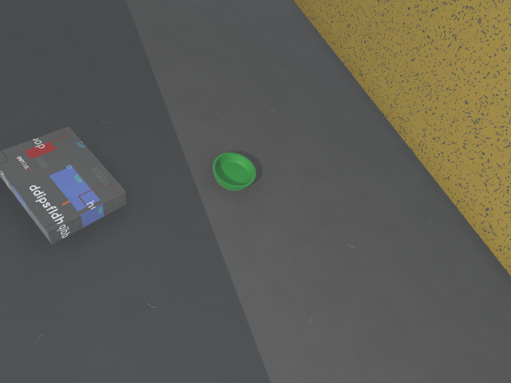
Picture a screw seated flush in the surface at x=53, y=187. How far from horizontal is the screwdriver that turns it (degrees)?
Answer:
~90 degrees
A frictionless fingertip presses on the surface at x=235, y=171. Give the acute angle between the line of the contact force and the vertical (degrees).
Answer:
~0 degrees
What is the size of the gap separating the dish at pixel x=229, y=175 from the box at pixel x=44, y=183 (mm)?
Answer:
~134 mm
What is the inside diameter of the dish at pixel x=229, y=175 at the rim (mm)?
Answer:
~64 mm
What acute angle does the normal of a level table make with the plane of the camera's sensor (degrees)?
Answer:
~50 degrees
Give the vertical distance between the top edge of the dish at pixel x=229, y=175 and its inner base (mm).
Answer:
~14 mm
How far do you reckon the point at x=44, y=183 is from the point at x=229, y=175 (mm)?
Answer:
~254 mm
